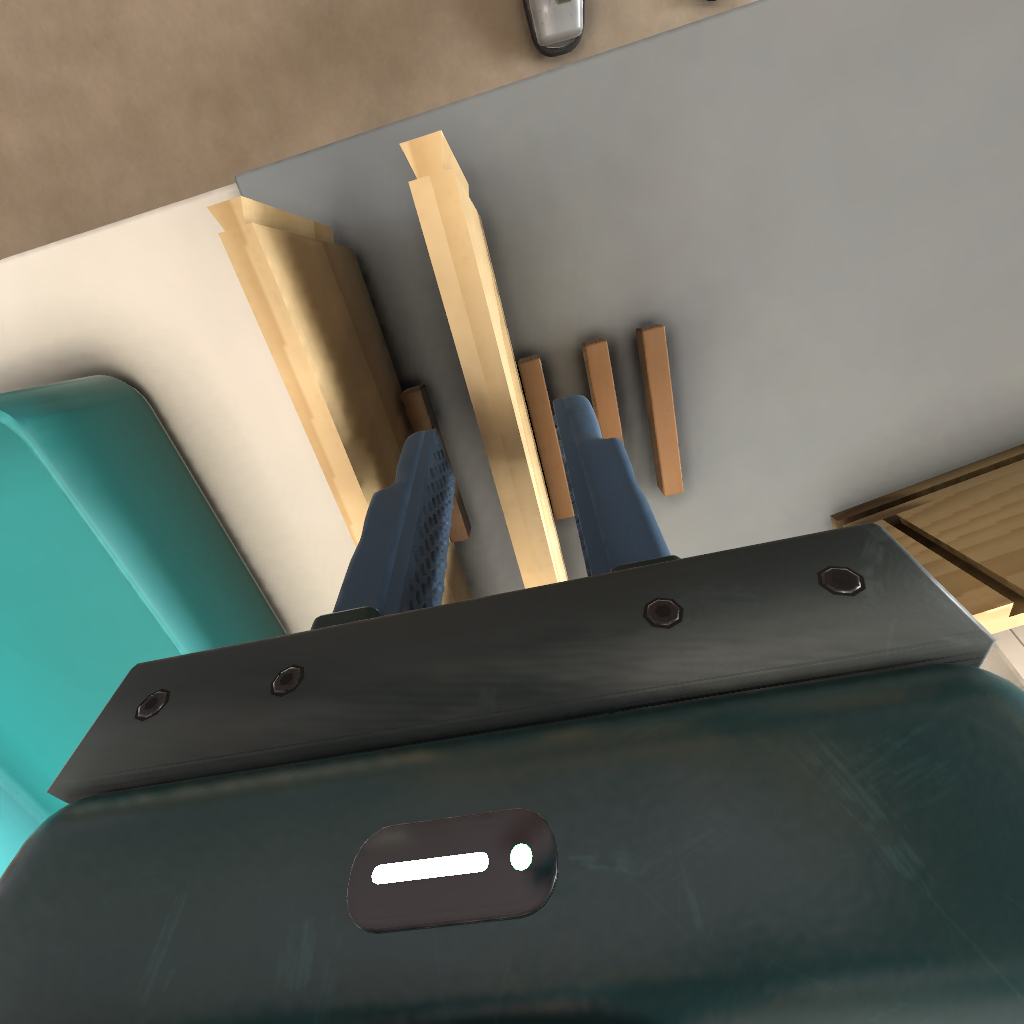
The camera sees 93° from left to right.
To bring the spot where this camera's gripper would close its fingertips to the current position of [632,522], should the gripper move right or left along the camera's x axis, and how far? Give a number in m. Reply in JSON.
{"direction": "right", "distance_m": 0.026}

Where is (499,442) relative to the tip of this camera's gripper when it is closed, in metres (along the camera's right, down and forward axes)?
(-0.001, 0.000, 0.002)

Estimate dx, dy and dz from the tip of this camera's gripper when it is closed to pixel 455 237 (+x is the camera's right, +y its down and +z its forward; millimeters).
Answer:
(-12, -52, -21)

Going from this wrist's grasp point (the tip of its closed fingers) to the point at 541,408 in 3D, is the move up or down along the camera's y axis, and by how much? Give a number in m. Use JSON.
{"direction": "up", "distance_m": 0.026}

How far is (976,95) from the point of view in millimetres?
184

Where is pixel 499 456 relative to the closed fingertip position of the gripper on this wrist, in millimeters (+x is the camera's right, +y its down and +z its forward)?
(-1, 4, 4)

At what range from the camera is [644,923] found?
1.45 inches

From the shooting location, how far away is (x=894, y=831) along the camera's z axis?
1.48 inches

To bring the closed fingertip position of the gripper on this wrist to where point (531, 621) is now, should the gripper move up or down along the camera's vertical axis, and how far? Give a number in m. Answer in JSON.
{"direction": "down", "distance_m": 0.036}

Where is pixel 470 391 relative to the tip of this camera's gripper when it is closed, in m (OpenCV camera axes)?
(-0.009, -0.015, -0.004)

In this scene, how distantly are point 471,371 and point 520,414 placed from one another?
0.036 metres

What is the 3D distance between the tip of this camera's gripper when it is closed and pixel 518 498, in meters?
0.021

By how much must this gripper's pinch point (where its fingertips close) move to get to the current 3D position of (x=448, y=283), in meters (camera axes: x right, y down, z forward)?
(-0.014, -0.042, -0.016)

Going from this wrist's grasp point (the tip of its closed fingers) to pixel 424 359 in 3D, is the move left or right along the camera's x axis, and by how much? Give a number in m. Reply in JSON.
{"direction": "left", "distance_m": 0.038}

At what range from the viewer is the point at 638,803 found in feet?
0.142

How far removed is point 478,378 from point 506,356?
0.030 m

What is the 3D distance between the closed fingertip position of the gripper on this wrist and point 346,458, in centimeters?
5.1

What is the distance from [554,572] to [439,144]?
0.425ft

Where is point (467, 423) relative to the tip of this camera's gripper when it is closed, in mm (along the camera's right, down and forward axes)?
(-19, -22, 89)

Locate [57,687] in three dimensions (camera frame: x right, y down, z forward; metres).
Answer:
(-0.312, 0.120, 0.331)
